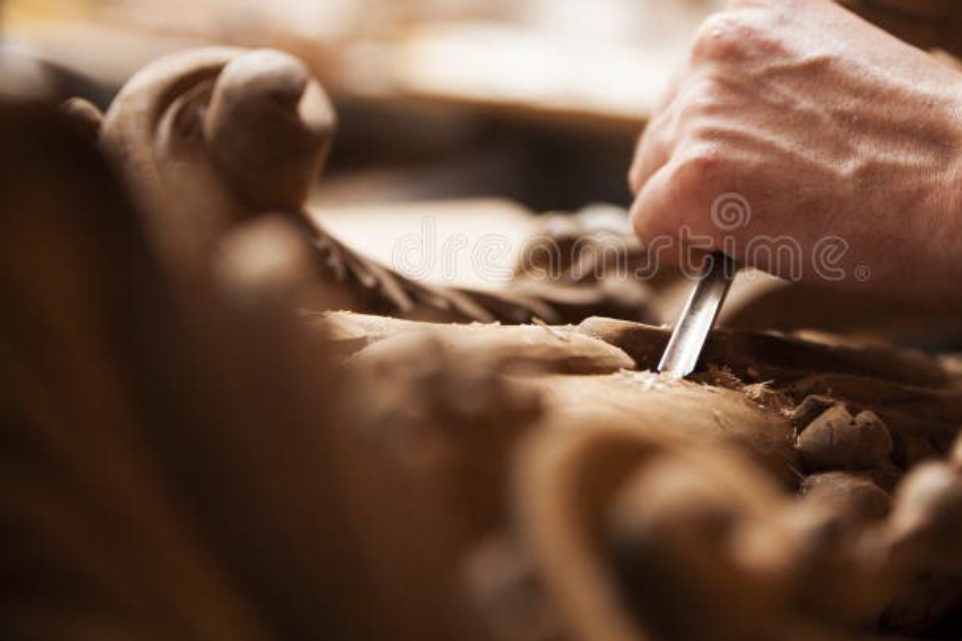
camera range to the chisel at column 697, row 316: 51.9 cm
